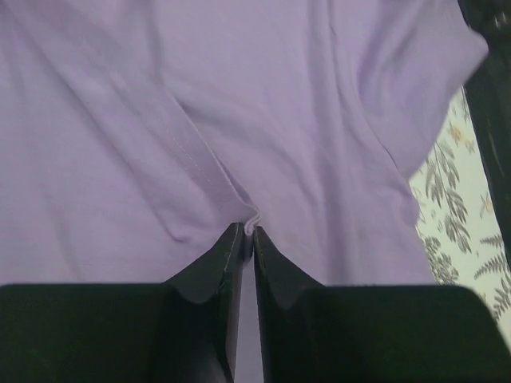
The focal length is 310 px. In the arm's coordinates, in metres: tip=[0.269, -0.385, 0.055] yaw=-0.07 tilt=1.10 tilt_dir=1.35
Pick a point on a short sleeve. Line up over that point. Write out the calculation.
Short sleeve: pixel (410, 51)
Going straight down, the gripper lands at: (240, 233)
Error right in the image ~ 0.143 m
Error up in the image ~ 0.148 m
Image right, in the arm's axes = (cos(yaw), sin(yaw)) = (cos(-0.07), sin(-0.07)) = (0.998, -0.070)
Image up, in the arm's axes = (-sin(yaw), cos(yaw)) = (0.070, 0.998)
Move = error right * image right + error up * image up = 0.143 * (0.998, -0.070) + 0.148 * (0.070, 0.998) = (0.153, 0.138) m
New position = tip + move = (0.269, -0.385) + (0.153, 0.138) = (0.422, -0.247) m
Length of the move = sqrt(0.153**2 + 0.138**2) = 0.206 m
Already lined up (within 0.02 m)? 0.206 >= 0.02, so no
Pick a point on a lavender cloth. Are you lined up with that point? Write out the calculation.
Lavender cloth: pixel (162, 123)
Going straight down, the gripper lands at: (240, 233)
Error right in the image ~ -0.041 m
Error up in the image ~ 0.060 m
Image right, in the arm's axes = (cos(yaw), sin(yaw)) = (cos(-0.07), sin(-0.07)) = (0.998, -0.070)
Image up, in the arm's axes = (-sin(yaw), cos(yaw)) = (0.070, 0.998)
Move = error right * image right + error up * image up = -0.041 * (0.998, -0.070) + 0.060 * (0.070, 0.998) = (-0.037, 0.063) m
New position = tip + move = (0.269, -0.385) + (-0.037, 0.063) = (0.232, -0.322) m
Length of the move = sqrt((-0.037)**2 + 0.063**2) = 0.073 m
Lined up (within 0.02 m)? 0.073 >= 0.02, so no
